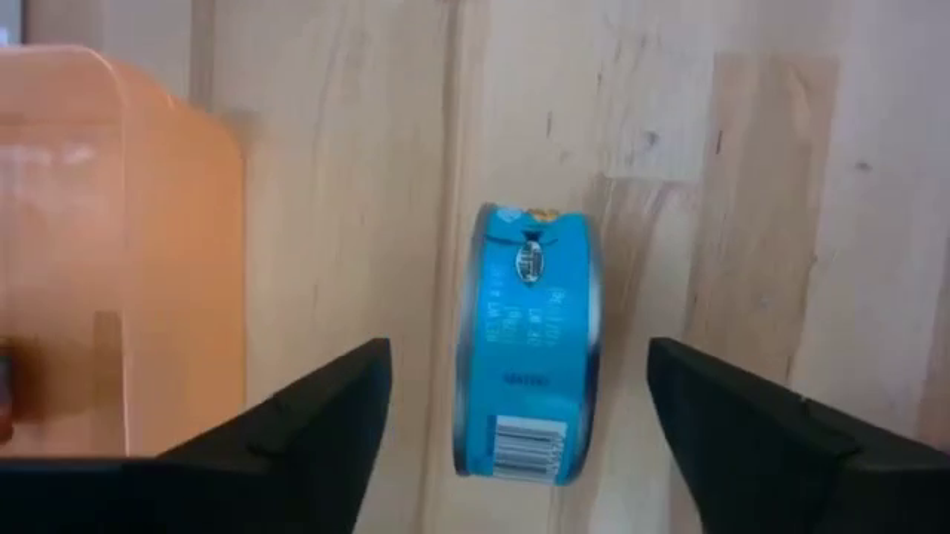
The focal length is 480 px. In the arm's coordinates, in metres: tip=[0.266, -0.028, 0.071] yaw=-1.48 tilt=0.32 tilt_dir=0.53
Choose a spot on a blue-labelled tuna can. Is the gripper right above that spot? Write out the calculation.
Blue-labelled tuna can: pixel (532, 294)
Where the gripper would land: (524, 352)
Gap right in the picture ~ 0.002 m
Gap up in the picture ~ 0.014 m
Picture right, in the arm's axes = (cos(yaw), sin(yaw)) = (cos(-1.48), sin(-1.48)) = (0.091, -0.996)
Picture up, in the arm's axes = (-sin(yaw), cos(yaw)) = (0.996, 0.091)
Move = gap right * picture right + gap up * picture up = 0.002 * (0.091, -0.996) + 0.014 * (0.996, 0.091) = (0.014, -0.001) m
New position = tip + move = (0.266, -0.028) + (0.014, -0.001) = (0.280, -0.029) m
Distance to move = sqrt(0.014**2 + (-0.001)**2) = 0.014 m
Lined up (within 0.02 m)? 0.014 < 0.02, so yes
